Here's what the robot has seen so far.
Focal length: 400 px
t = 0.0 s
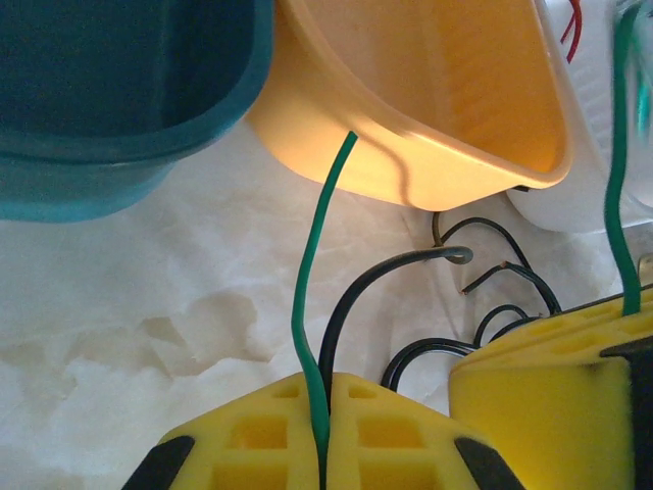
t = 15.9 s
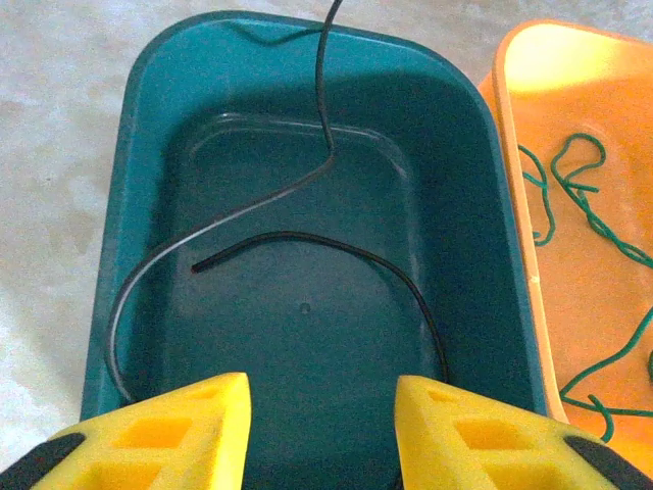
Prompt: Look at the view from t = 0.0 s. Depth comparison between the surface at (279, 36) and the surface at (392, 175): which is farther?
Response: the surface at (392, 175)

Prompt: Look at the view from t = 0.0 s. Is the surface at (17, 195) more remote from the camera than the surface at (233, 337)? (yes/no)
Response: no

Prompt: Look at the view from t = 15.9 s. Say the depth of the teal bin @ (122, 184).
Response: ~0.141 m

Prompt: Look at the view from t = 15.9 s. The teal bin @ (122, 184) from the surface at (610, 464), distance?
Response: ~0.150 m

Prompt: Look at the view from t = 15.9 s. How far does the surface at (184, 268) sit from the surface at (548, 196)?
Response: ~0.237 m

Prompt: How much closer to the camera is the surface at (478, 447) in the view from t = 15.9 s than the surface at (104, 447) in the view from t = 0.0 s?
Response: 0.040 m

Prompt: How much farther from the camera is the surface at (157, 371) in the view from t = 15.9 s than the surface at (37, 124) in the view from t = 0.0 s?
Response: 0.051 m

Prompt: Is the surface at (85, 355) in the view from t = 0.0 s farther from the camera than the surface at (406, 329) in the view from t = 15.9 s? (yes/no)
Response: no

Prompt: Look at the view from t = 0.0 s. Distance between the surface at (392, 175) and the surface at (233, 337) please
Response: ~0.088 m

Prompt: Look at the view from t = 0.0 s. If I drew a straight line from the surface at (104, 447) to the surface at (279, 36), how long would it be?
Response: ~0.133 m

